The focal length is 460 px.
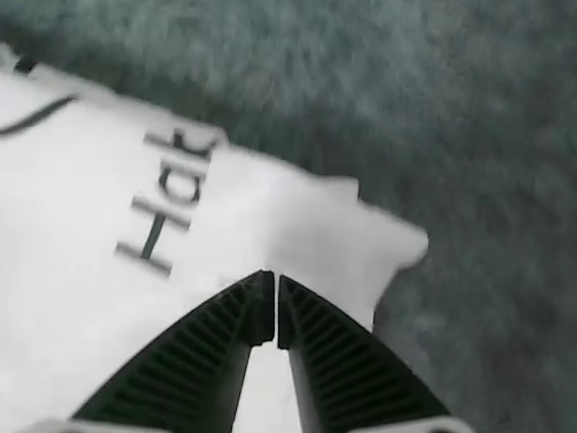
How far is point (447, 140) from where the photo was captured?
0.163m

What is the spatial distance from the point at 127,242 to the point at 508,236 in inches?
5.49

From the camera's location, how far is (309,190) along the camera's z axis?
0.538ft

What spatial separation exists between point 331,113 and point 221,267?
68 millimetres

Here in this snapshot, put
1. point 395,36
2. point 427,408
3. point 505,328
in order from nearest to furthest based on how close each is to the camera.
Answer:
point 427,408 < point 395,36 < point 505,328

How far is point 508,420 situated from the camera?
18.6 centimetres

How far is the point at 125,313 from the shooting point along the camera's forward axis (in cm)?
17.4

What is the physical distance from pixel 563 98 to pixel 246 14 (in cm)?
11.4

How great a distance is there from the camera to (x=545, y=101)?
0.526 feet

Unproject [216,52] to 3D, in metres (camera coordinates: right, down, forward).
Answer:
(-0.024, -0.055, 0.156)

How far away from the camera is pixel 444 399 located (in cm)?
18.4

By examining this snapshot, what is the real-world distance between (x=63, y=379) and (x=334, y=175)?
127 mm

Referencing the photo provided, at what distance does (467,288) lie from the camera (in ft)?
0.573

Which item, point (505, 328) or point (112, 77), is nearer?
point (112, 77)

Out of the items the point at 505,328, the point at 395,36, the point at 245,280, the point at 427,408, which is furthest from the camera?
the point at 505,328

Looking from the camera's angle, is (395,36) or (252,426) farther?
(252,426)

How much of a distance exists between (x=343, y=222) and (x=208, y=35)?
0.257ft

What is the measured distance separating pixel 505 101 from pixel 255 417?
0.150 meters

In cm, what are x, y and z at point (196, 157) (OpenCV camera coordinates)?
(-3.2, -2.1, 16.3)

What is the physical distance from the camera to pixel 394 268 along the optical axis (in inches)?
6.79

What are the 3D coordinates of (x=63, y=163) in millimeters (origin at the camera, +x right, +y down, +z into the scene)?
(-77, -18, 163)

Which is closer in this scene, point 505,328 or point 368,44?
point 368,44

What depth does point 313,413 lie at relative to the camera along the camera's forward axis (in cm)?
8.7
